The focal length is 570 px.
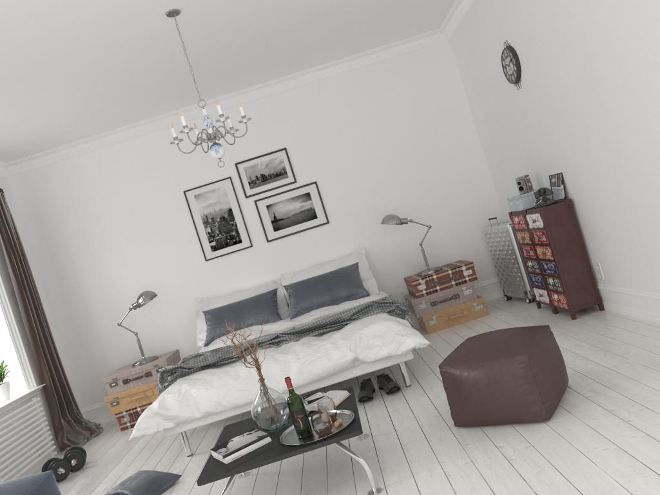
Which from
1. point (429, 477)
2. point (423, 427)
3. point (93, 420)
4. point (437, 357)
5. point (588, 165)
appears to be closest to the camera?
point (429, 477)

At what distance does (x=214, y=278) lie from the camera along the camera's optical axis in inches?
249

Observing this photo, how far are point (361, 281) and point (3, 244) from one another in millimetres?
3558

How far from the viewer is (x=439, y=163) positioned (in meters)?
6.36

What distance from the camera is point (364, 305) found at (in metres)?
4.46

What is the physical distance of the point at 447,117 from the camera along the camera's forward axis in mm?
6349

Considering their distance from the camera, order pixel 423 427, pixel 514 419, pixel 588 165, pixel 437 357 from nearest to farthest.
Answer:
1. pixel 514 419
2. pixel 423 427
3. pixel 588 165
4. pixel 437 357

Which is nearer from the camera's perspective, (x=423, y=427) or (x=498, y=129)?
(x=423, y=427)

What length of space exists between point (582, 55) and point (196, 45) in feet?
9.57

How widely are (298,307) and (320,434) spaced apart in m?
2.93

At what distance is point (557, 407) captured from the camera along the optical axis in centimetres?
302

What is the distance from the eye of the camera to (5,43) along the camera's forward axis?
3.67 m

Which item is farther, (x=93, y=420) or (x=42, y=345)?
(x=93, y=420)

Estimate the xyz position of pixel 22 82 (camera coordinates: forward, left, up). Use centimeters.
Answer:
(431, 232, 125)

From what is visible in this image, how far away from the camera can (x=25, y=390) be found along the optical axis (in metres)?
5.49

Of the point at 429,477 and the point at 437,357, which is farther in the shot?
the point at 437,357

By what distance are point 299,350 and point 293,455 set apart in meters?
1.47

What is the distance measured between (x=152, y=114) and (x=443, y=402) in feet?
14.2

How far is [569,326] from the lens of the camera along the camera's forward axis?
14.5 ft

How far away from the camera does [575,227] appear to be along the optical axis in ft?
15.0

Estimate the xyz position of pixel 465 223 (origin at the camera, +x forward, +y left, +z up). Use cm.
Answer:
(637, -151, 27)

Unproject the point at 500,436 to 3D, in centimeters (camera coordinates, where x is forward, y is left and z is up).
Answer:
(290, -86, -96)

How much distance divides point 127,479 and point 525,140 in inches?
164
